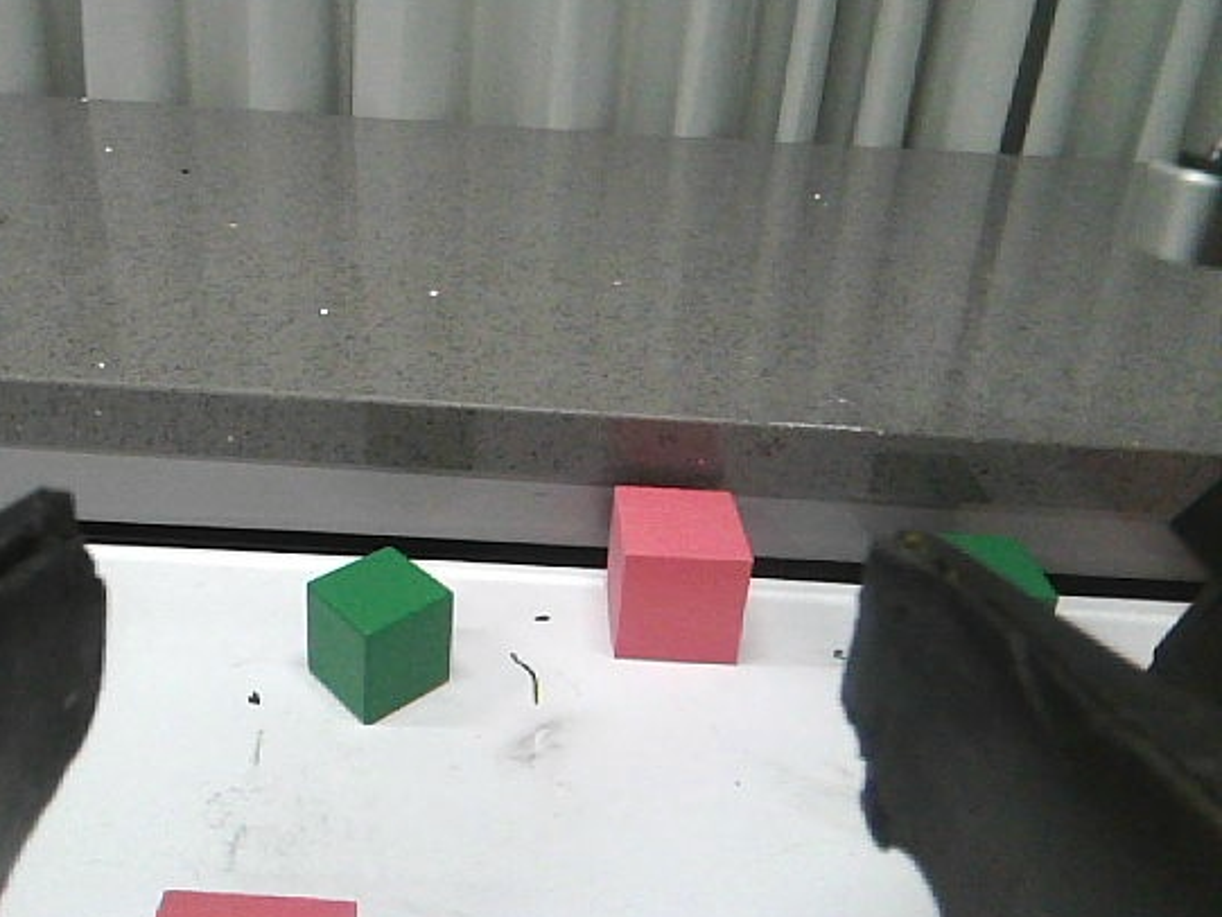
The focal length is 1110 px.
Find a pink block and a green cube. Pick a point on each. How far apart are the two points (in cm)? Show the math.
Pink block: pixel (683, 561), depth ≈ 51.0 cm
Green cube: pixel (380, 617), depth ≈ 47.6 cm
Gap across the image ≈ 13.7 cm
Depth gap = 51.0 − 47.6 = 3.4 cm
Straight-line distance = √(gap across the image² + depth gap²) = √(13.7² + 3.4²) = 14.1 cm
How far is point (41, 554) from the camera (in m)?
0.090
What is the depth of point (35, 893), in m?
0.401
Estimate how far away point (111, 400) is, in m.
0.568
